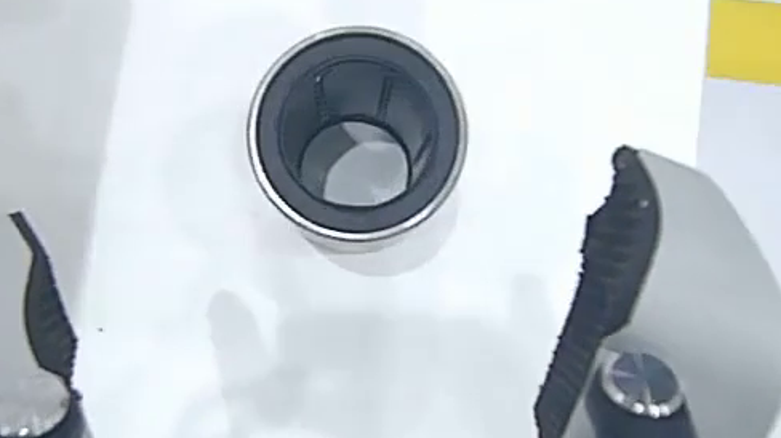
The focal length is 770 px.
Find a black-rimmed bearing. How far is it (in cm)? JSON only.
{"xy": [346, 90], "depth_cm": 20.1}
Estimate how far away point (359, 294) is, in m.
0.24
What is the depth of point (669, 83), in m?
0.24
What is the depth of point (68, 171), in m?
0.25
